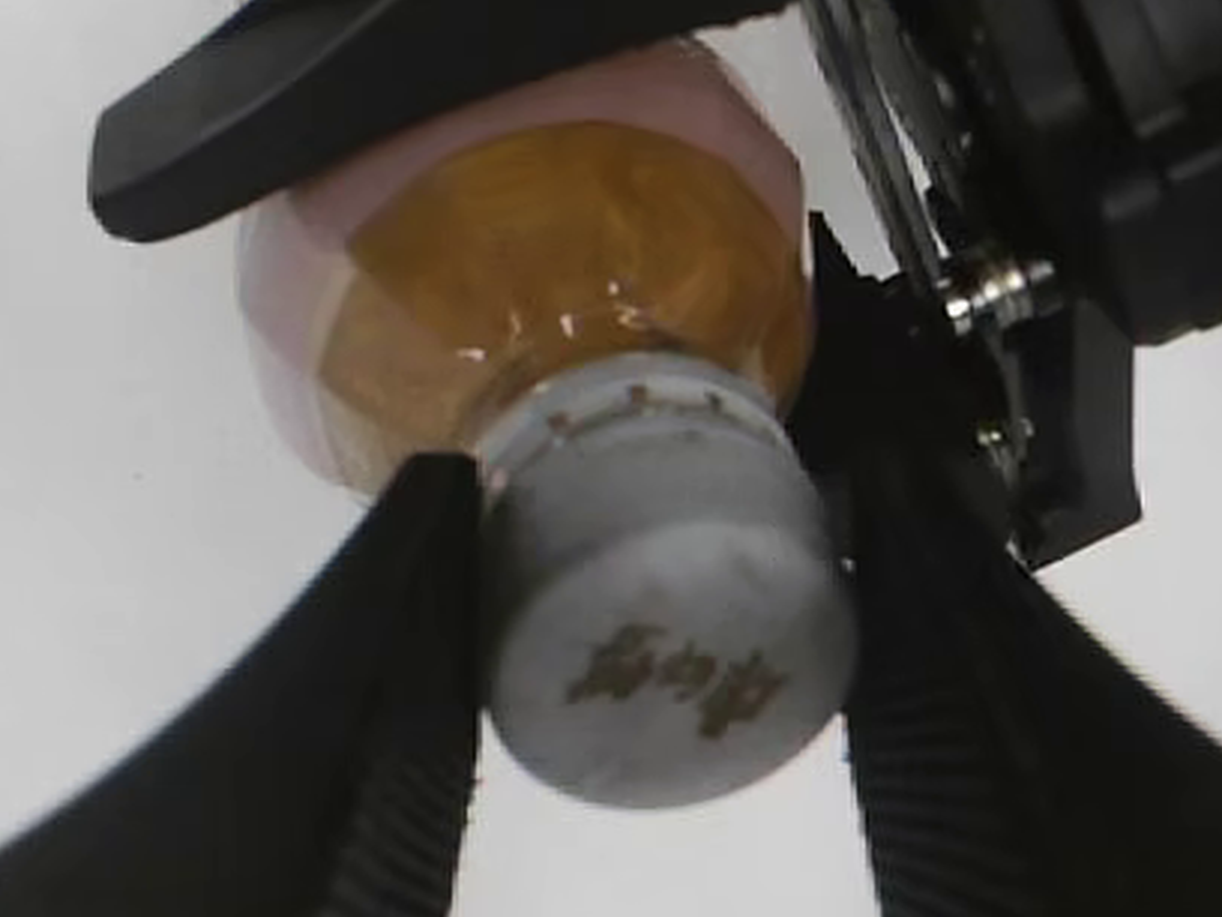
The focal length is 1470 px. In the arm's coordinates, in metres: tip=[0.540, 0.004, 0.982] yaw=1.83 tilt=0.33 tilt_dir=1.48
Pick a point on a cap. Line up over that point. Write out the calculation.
Cap: pixel (654, 636)
Going straight down, the gripper lands at: (673, 574)
Error right in the picture: about -0.008 m
Error up in the picture: about 0.014 m (measured parallel to the ground, though from here the point appears below the landing spot)
Picture right, in the arm's axes = (cos(yaw), sin(yaw)) = (cos(1.83), sin(1.83)) = (-0.256, 0.967)
Picture up, in the arm's axes = (-sin(yaw), cos(yaw)) = (-0.967, -0.256)
Move = error right * picture right + error up * picture up = -0.008 * (-0.256, 0.967) + 0.014 * (-0.967, -0.256) = (-0.011, -0.011) m
Target = tip + move = (0.540, 0.004) + (-0.011, -0.011) = (0.529, -0.007) m
Length of the move = sqrt((-0.011)^2 + (-0.011)^2) = 0.016 m
Already lined up (within 0.02 m)? 0.016 < 0.02, so yes
